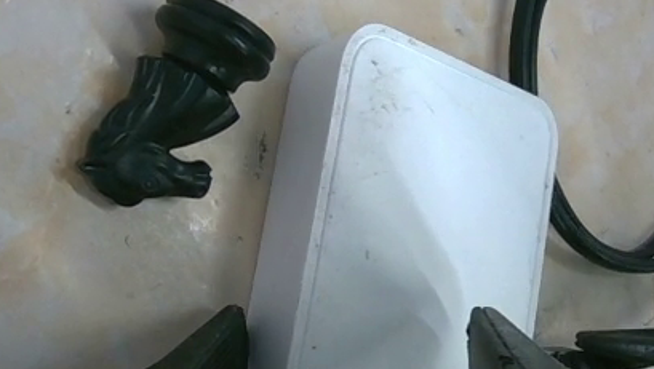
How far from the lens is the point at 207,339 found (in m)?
0.120

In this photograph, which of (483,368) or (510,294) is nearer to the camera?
(483,368)

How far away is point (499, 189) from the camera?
0.168m

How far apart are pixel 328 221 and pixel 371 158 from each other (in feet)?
0.055

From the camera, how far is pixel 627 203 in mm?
240

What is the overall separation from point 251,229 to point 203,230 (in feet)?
0.038

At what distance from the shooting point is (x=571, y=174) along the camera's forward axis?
22.3cm

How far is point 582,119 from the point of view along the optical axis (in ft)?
0.748

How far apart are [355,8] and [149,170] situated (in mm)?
72

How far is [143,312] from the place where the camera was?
14.1 cm

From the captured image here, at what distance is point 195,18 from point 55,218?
0.151 feet

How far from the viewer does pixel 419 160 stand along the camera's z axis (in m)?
0.154

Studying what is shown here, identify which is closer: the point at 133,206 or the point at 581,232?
the point at 133,206

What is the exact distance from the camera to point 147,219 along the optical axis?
0.143 m

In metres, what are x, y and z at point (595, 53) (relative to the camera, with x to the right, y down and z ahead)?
(0.091, -0.044, 0.233)

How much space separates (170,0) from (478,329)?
85 mm

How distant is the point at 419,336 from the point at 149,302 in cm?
5.9

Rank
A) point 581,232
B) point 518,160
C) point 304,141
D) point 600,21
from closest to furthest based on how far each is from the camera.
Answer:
1. point 304,141
2. point 518,160
3. point 581,232
4. point 600,21

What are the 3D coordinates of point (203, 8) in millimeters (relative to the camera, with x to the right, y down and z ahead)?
(-22, -32, 130)

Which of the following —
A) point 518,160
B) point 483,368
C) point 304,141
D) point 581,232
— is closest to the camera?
point 483,368

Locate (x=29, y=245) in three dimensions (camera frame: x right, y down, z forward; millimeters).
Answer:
(-55, 11, 130)

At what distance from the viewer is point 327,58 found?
0.494 feet
